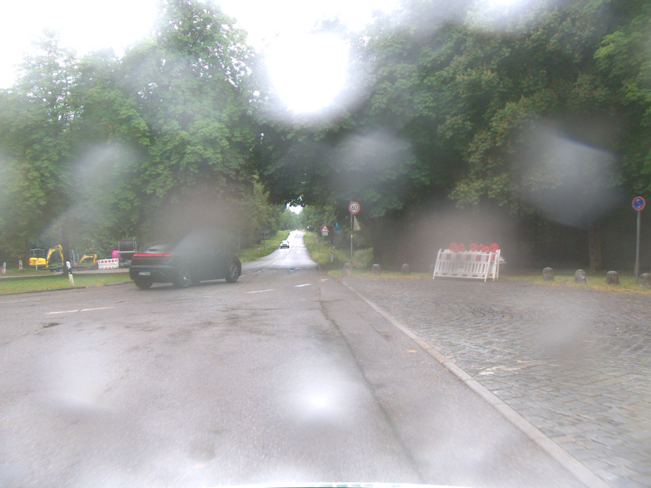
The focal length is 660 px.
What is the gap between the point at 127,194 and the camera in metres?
35.6

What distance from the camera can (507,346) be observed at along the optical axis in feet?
30.2

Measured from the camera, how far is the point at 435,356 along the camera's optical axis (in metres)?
8.33

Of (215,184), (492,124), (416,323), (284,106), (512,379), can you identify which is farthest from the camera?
(215,184)

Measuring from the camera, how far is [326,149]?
113ft

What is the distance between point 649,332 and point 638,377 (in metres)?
4.86

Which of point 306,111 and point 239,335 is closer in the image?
point 239,335

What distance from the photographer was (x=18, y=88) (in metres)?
34.7

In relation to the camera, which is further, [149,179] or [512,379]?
[149,179]

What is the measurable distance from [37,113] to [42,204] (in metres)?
4.80

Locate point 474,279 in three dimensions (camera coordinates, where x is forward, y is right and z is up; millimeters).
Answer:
(23726, 5367, -1239)

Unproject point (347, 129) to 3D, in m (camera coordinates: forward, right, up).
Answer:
(35.28, 1.18, 5.88)

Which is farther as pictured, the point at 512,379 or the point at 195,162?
the point at 195,162

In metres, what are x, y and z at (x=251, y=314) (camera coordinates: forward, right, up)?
(13.27, -1.50, -1.36)

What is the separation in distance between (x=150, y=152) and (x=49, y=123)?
5.28 m

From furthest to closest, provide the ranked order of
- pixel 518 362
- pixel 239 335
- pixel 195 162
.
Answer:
1. pixel 195 162
2. pixel 239 335
3. pixel 518 362

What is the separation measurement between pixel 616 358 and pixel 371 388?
12.0 feet

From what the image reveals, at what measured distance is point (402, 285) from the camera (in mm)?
21437

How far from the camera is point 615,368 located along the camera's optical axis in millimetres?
7539

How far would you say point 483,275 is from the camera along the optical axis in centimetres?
2356

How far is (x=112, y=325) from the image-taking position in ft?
41.3

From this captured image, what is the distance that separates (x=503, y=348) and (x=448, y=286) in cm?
1224

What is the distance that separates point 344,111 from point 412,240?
24649 millimetres
